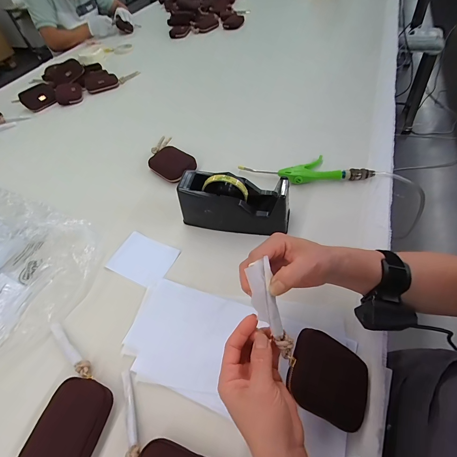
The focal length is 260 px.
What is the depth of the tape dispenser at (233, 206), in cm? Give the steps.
Edge pixels: (177, 196), (289, 208)
True size ≈ 21.0 cm
Size in the image = √((289 − 177)² + (208 − 196)²) = 113 px
Depth = focal length × true size ÷ size in the image = 260 × 21.0 ÷ 113 = 48.3 cm
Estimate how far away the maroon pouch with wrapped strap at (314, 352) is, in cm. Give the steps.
Edge pixels: (245, 273), (366, 406)
True size ≈ 20.2 cm
Size in the image = √((366 − 245)² + (406 − 273)²) = 180 px
Depth = focal length × true size ÷ size in the image = 260 × 20.2 ÷ 180 = 29.2 cm
